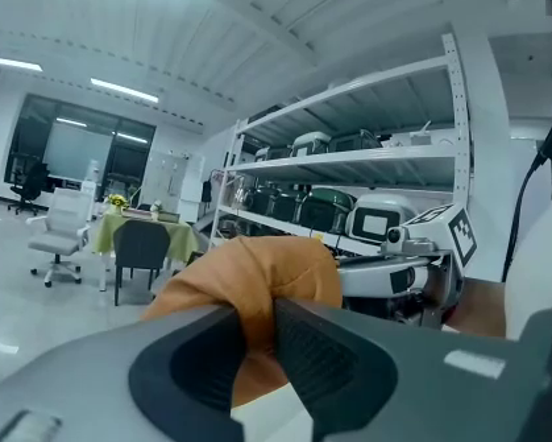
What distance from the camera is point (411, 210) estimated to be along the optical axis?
2.709ft

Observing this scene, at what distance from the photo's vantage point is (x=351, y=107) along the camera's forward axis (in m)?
1.186

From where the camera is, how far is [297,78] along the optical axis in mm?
2272

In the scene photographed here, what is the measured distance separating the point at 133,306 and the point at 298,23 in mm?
3098

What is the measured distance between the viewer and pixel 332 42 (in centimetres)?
159.6

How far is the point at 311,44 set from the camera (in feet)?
5.506

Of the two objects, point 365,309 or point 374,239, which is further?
point 374,239

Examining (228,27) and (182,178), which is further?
(182,178)

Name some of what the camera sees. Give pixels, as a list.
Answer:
- fabric [253, 285]

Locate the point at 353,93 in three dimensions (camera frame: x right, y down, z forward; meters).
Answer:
(0.479, -0.753, 1.020)

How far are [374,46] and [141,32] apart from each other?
272.0 centimetres

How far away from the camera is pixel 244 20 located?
124.4 cm

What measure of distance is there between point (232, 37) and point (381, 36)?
1.599 metres

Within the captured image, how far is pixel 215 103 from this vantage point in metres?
3.132

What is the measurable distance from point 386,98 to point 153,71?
339.2 centimetres

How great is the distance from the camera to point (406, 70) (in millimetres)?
724

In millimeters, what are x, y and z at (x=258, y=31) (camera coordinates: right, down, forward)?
(-124, -1755, 1375)

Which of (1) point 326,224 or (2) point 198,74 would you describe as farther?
(2) point 198,74
